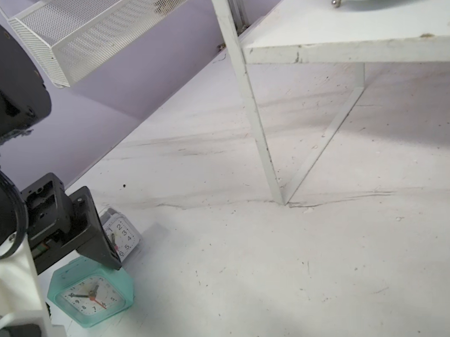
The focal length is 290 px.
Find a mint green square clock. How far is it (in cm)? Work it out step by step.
Location: (91, 291)
Edges: (75, 259), (105, 319)
Span in pixels = sqrt((105 - 75)^2 + (319 - 259)^2) = 67 px
Physical span: about 6.8 cm
Depth = focal length * physical span / span in pixels = 290 * 6.8 / 67 = 29.4 cm
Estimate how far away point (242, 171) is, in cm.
37.5
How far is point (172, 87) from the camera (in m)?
0.710
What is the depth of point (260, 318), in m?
0.245
